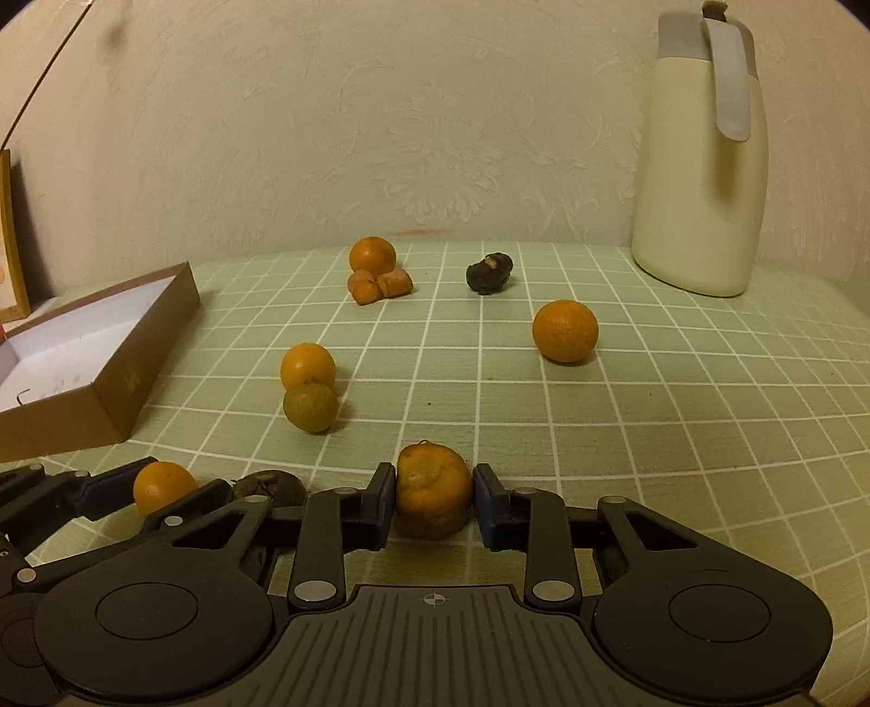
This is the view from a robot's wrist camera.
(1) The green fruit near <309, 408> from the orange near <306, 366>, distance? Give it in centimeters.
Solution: 3
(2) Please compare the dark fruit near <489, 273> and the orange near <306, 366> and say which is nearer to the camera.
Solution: orange
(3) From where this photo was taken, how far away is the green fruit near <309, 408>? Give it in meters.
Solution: 0.19
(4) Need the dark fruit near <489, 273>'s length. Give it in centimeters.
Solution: 4
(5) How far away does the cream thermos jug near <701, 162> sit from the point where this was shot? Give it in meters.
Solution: 0.24
